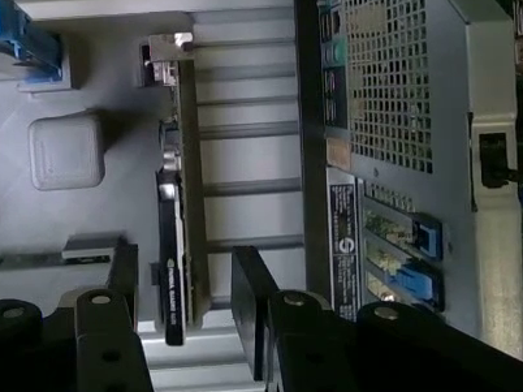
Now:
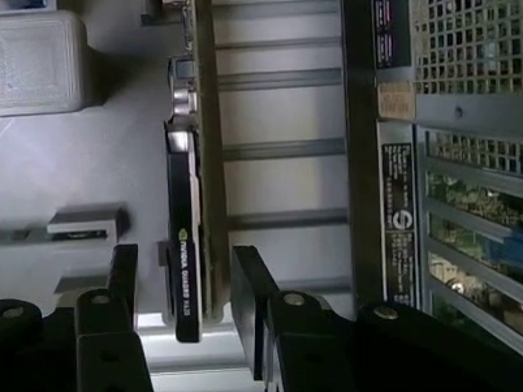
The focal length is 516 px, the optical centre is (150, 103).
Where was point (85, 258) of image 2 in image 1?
[91, 277]
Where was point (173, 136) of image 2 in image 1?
[163, 187]
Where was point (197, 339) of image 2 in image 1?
[181, 342]
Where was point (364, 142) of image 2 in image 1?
[315, 184]
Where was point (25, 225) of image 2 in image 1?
[42, 251]
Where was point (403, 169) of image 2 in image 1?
[347, 205]
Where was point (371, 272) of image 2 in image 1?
[322, 287]
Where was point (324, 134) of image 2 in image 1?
[285, 174]
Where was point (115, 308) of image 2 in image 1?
on the gripper
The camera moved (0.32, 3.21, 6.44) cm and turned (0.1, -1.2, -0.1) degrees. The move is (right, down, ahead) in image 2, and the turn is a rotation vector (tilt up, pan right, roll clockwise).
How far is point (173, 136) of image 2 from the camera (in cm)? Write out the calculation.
Match in image 1: (163, 187)
Lens distortion: small
Without the rotation = (163, 187) rotated by (-0.1, 1.2, 0.1) degrees = (174, 188)
Parallax in y = 188 - 136 = 52 px
Pixels from centre = 188 - 103 = 85 px
Depth = (focal length × move down - pixels from centre × move ahead) / parallax = (516 × 3.21 - 85 × 6.44) / 52 = (1656.36 - 547.4) / 52 = 1108.96 / 52 = 21.3 cm
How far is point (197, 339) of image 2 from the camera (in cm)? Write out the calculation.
Match in image 1: (181, 342)
Lens distortion: small
Without the rotation = (181, 342) rotated by (-0.1, 1.2, 0.1) degrees = (191, 344)
Parallax in x = 191 - 197 = -6 px, too small to triangulate
Depth by eye ≈ 21.4 cm
